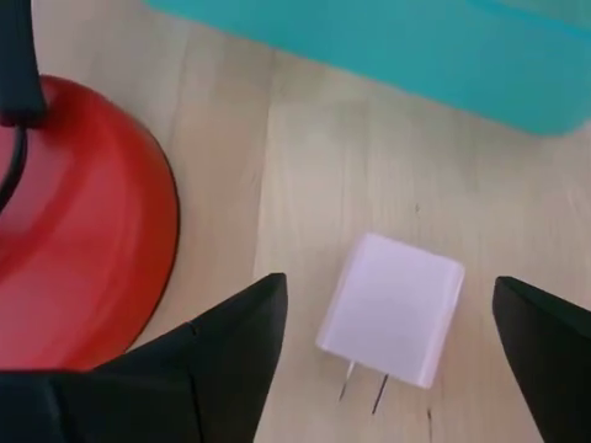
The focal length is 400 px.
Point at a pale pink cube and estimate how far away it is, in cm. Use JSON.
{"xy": [392, 307], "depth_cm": 13.5}
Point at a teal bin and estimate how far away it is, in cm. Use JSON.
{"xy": [470, 55], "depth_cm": 13.7}
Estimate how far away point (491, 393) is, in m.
0.145
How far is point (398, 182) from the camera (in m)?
0.169
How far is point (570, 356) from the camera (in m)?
0.073
